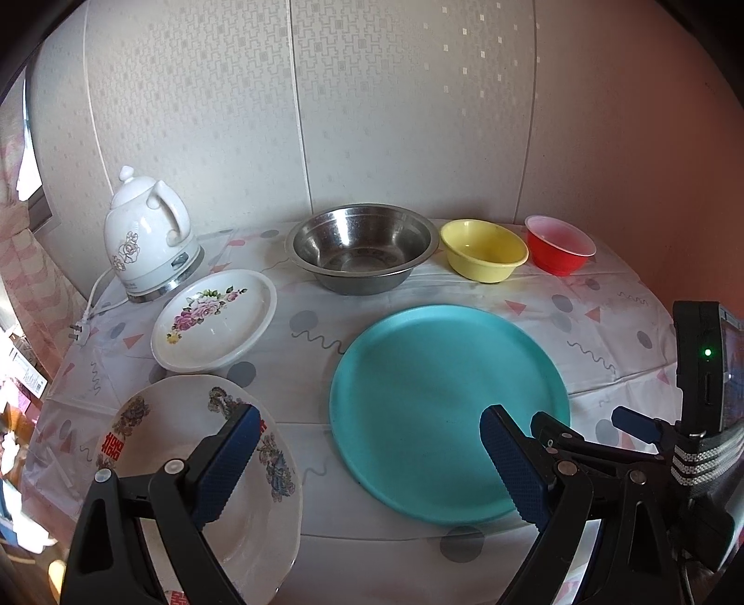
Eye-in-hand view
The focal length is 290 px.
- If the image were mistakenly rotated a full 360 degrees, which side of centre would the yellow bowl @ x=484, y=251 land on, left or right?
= right
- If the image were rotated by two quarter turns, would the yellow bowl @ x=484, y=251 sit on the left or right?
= left
